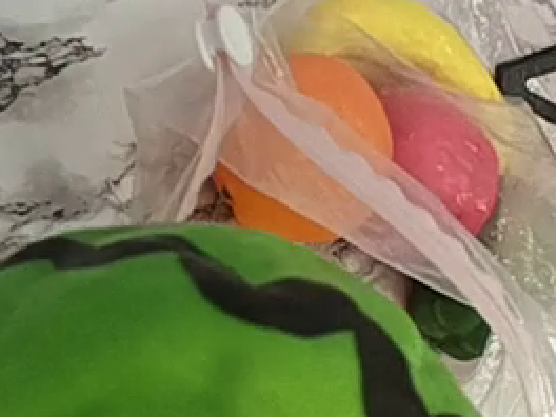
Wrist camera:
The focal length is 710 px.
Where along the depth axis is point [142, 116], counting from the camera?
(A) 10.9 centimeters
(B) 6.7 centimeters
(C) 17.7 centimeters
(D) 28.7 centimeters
(D) 28.7 centimeters
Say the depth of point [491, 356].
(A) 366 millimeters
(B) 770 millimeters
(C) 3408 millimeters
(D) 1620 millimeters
(A) 366 millimeters
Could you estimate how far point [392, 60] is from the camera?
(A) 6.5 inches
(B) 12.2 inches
(B) 12.2 inches
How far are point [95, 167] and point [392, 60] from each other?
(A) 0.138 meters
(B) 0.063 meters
(A) 0.138 meters
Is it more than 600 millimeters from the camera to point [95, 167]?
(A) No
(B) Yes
(A) No
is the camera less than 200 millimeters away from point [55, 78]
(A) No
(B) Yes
(A) No
